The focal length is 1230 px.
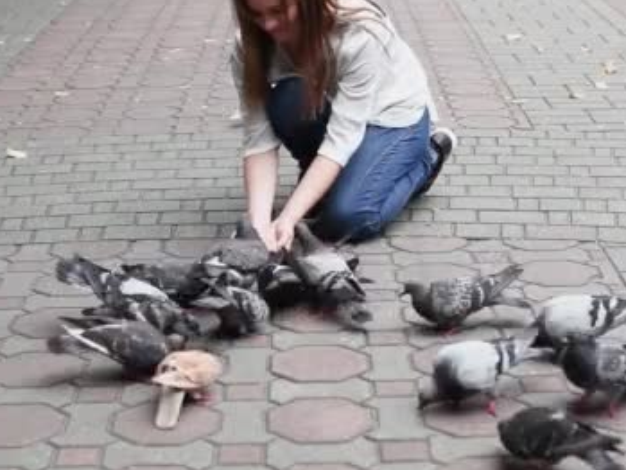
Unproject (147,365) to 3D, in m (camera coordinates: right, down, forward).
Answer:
(-0.57, 0.45, 4.22)

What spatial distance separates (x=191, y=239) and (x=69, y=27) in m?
5.42

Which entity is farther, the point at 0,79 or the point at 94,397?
the point at 0,79

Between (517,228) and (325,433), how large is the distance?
210cm

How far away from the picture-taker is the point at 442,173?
21.5ft

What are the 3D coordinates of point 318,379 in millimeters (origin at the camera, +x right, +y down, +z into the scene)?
(19, 505, 4308)

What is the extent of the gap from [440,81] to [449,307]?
166 inches

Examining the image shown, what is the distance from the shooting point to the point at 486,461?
373 cm

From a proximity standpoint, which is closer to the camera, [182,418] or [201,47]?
[182,418]

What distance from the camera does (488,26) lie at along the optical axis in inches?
407

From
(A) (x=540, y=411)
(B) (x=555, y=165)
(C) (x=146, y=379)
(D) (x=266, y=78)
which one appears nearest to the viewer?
(A) (x=540, y=411)

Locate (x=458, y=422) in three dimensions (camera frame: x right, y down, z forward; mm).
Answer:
(468, 604, 3981)

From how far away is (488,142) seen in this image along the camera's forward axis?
7043 millimetres

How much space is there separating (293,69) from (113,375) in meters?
1.74

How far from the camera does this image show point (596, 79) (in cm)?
842

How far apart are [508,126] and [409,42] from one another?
257 centimetres

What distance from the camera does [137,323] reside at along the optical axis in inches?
168

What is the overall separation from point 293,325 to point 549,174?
2.24 metres

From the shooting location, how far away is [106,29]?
34.2ft

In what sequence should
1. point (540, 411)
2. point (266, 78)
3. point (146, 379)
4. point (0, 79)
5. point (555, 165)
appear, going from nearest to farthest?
point (540, 411)
point (146, 379)
point (266, 78)
point (555, 165)
point (0, 79)

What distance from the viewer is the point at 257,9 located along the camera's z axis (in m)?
4.96

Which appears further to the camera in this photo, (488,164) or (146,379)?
(488,164)

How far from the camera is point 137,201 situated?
6192 mm
